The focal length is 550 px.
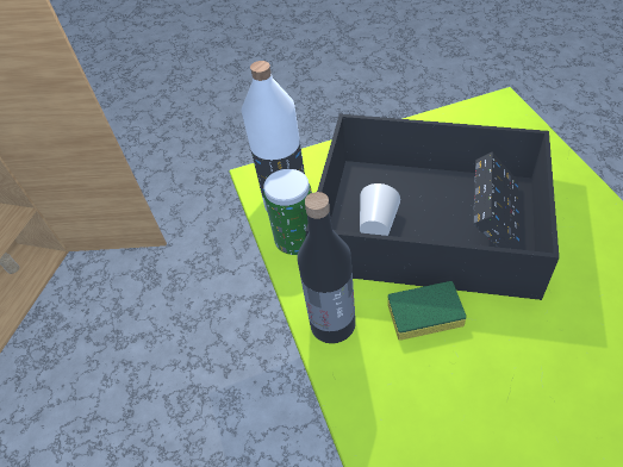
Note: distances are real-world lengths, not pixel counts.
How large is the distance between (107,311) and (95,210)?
14.14 inches

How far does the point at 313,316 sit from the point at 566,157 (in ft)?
2.16

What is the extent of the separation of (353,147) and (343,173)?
5.7 cm

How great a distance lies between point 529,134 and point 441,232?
24.9 cm

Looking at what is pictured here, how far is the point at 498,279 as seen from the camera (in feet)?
2.93

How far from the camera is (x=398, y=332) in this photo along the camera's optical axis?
87.6cm

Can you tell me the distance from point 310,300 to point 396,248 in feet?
0.56

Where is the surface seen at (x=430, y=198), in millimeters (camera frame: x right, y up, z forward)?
(236, 70, 1078)

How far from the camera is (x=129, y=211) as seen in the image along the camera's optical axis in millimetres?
2045

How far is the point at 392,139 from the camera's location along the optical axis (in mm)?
1094

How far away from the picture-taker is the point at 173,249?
7.172 feet

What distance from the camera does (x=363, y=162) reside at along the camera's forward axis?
1.16 m

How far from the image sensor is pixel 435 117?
123.6cm

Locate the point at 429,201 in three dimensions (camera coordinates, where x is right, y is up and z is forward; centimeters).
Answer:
(23.3, 6.2, 107.2)

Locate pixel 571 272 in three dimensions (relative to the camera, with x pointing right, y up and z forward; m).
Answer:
(0.459, -0.068, 0.940)

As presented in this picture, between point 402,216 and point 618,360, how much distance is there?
1.471 feet

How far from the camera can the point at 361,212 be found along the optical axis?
100.2 centimetres

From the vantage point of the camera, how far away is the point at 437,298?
90.0cm
